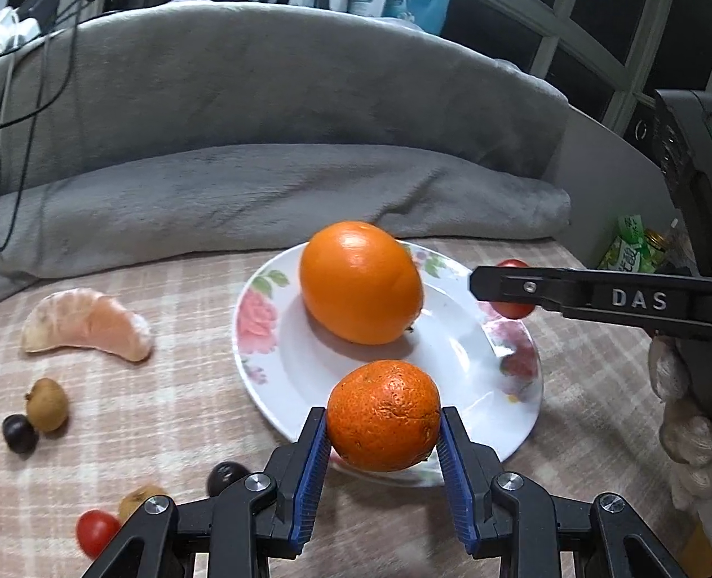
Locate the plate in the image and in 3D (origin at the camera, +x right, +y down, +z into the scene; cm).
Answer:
(256, 342), at (-5.1, 2.6, 17.0)

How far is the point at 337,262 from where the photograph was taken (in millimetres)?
179

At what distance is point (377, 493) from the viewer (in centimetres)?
14.4

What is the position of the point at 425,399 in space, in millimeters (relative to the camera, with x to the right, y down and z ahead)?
(22, 35, 104)

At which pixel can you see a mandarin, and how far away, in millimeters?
(384,415), 98 millimeters

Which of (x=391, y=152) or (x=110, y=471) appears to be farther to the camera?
(x=391, y=152)

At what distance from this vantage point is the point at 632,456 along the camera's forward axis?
0.558 feet

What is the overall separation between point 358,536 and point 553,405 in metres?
0.160

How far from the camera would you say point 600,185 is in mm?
478

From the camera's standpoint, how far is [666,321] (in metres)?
0.080

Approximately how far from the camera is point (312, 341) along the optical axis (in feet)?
0.668

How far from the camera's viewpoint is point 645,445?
0.178 m

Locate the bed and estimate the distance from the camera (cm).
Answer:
(166, 404), 16.0 cm

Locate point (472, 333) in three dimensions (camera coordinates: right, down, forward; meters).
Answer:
(0.078, 0.029, 0.223)

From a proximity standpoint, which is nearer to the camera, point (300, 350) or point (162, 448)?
point (162, 448)

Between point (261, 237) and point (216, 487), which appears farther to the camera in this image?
point (261, 237)

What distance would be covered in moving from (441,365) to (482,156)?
27.6 centimetres

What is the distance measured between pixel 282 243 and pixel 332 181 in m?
0.068

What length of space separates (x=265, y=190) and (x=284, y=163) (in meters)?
0.029

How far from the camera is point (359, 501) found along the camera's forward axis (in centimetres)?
13.9
